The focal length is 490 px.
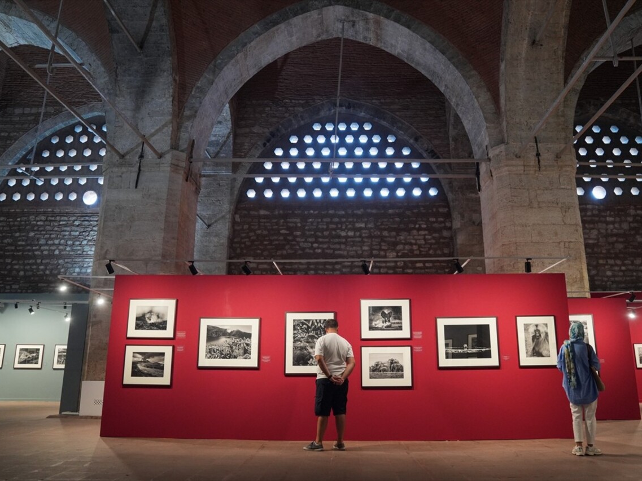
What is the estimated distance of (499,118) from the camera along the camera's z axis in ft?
31.1

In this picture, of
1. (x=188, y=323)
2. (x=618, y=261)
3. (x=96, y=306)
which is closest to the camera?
(x=188, y=323)

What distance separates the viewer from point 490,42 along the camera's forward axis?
966 centimetres

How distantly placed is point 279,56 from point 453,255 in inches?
302

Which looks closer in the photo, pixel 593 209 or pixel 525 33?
pixel 525 33

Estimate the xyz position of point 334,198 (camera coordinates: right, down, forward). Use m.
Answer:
(0.43, -1.34, 15.45)

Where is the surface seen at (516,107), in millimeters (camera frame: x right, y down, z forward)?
(3780, -2566, 9333)

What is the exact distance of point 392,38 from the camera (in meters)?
10.5

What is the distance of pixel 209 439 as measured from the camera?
614 cm

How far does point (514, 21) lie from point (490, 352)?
6647 mm

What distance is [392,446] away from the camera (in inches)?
223

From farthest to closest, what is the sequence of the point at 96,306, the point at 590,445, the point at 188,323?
the point at 96,306, the point at 188,323, the point at 590,445

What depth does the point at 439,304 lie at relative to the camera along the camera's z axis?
6.45 m

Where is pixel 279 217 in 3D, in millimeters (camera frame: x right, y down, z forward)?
(-1288, -725, 15348)

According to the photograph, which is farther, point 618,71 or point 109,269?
point 618,71

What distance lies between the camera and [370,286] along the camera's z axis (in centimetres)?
650

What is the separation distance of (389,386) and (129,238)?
5534 millimetres

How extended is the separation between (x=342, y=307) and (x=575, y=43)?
752 cm

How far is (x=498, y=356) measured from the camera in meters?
6.30

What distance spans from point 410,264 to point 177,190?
8.15m

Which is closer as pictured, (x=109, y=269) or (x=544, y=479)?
(x=544, y=479)

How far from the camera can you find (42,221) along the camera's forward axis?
15.8 meters

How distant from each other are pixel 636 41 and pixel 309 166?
947cm
